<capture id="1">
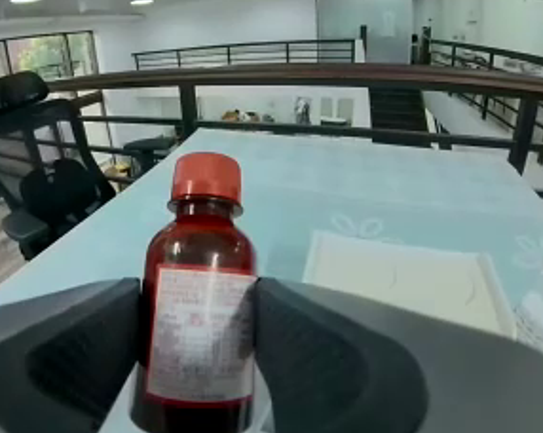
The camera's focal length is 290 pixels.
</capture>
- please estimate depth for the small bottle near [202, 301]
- 0.3 ft
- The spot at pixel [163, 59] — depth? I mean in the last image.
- 19.1 ft
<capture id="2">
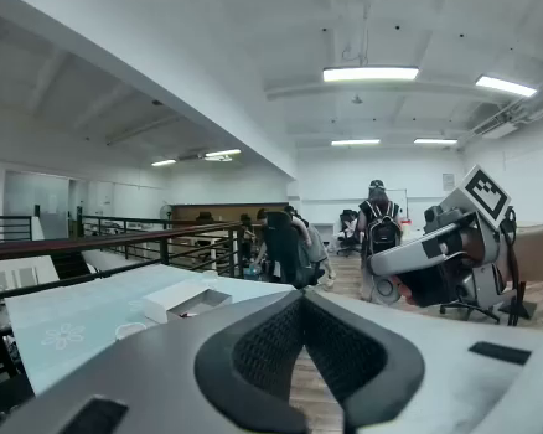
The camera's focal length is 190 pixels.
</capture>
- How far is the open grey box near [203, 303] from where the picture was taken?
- 2.6 ft
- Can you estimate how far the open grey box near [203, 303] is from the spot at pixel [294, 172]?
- 16.8 ft
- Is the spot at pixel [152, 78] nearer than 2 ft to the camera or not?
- no
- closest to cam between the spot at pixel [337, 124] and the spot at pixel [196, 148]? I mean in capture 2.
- the spot at pixel [337, 124]
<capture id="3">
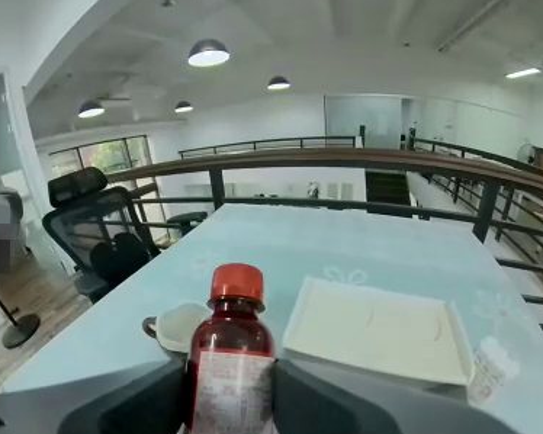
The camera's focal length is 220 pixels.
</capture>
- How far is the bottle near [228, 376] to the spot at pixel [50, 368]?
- 1.5 ft
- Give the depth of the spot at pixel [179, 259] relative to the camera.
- 1.9 ft
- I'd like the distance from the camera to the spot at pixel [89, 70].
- 10.0 ft
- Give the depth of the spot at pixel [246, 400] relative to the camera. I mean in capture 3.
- 0.2 ft
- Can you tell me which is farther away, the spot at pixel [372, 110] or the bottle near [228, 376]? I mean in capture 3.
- the spot at pixel [372, 110]
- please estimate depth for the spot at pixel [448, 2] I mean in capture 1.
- 15.0 ft
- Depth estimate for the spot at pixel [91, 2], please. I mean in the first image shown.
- 10.8 ft
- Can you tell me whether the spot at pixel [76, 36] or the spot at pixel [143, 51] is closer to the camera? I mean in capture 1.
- the spot at pixel [76, 36]
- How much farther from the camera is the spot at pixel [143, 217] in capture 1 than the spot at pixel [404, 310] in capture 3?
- 0.9 ft
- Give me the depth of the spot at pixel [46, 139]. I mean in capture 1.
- 3.0 ft
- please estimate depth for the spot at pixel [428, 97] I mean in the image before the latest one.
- 8.7 ft
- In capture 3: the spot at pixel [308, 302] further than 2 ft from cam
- no
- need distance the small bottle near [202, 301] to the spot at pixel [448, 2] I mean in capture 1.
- 23.6 ft
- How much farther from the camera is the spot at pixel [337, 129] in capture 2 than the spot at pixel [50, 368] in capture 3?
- 14.6 ft
